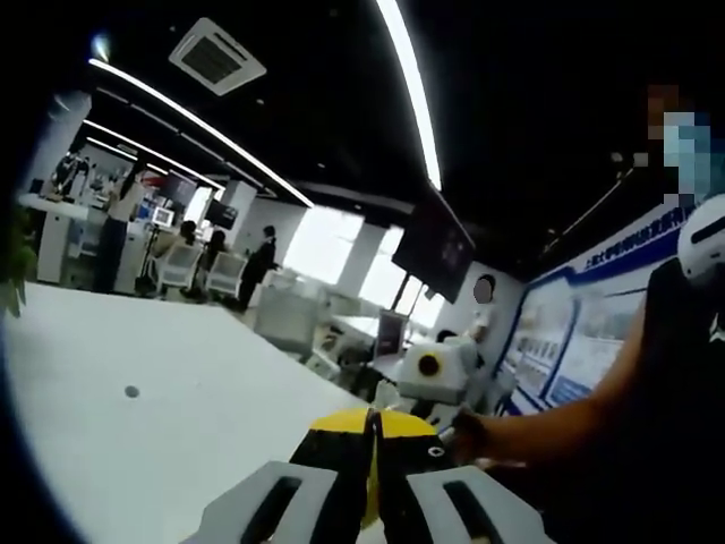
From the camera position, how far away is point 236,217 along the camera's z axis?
312.3 cm

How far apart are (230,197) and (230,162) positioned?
1106 millimetres

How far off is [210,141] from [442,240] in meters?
5.25

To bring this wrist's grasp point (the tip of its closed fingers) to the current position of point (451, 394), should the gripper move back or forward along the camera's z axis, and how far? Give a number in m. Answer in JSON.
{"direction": "forward", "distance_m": 0.095}

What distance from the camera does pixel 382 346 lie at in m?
1.01

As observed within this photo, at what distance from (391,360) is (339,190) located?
4.12 metres

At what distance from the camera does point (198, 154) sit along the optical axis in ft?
12.95

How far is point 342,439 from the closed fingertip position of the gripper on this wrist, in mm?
48

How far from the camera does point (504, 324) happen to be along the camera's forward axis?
3.95m

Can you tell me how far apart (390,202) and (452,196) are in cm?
129.7

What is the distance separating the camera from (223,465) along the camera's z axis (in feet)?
0.95

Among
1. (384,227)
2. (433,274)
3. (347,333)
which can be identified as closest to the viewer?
(433,274)

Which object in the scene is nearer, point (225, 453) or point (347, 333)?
point (225, 453)

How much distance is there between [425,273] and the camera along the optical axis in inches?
38.54

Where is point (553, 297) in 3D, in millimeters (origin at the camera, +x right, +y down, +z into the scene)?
(2368, 25, 2542)

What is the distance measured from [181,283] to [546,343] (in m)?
4.30

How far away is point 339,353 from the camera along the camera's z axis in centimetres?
223.7

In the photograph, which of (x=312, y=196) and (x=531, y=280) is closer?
(x=531, y=280)

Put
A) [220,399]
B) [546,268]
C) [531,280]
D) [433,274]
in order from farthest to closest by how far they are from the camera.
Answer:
[531,280], [546,268], [433,274], [220,399]

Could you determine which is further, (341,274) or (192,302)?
(341,274)

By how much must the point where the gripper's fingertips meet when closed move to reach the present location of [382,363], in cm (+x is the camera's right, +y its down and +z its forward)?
(3.5, 24.2, 88.7)

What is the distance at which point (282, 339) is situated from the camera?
1.50 metres

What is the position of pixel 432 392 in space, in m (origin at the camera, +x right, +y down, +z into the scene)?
(0.058, 0.099, 0.225)

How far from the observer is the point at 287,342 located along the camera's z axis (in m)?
1.51

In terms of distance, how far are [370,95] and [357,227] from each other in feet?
11.54

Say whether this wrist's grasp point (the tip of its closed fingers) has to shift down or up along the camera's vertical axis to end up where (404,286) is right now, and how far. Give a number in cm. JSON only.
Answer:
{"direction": "up", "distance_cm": 9.3}

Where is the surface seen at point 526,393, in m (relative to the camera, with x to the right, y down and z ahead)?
(1.715, 1.112, 2.160)
